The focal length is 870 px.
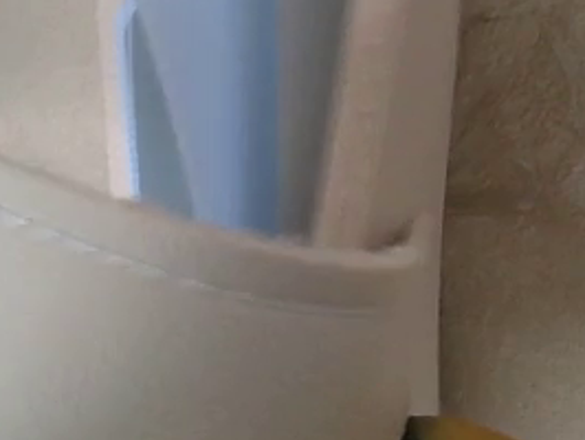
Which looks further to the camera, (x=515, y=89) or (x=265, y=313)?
(x=515, y=89)

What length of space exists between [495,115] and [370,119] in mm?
57

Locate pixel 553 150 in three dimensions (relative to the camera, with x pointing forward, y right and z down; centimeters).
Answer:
(12.1, 3.7, -1.0)

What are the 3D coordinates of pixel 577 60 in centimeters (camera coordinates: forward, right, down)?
(11.6, 3.9, -2.2)

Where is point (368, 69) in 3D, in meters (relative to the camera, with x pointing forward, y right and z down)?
(0.077, 0.007, -0.014)

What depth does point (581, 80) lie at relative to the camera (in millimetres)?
116

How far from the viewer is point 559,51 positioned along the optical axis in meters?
0.118

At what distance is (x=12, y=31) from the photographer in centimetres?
22.5

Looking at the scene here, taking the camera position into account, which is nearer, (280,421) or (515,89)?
(280,421)

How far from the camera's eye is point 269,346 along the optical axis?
2.26 inches

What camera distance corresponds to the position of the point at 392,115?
7.8 cm

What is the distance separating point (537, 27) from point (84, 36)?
0.118m

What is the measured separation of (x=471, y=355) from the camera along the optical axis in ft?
0.455

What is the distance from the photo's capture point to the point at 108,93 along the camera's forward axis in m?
0.197

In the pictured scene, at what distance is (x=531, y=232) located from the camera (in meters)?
0.127

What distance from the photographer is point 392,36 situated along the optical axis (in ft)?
0.256

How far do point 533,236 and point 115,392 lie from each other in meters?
0.084

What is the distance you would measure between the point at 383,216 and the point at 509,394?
2.71 inches

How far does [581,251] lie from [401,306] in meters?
0.066
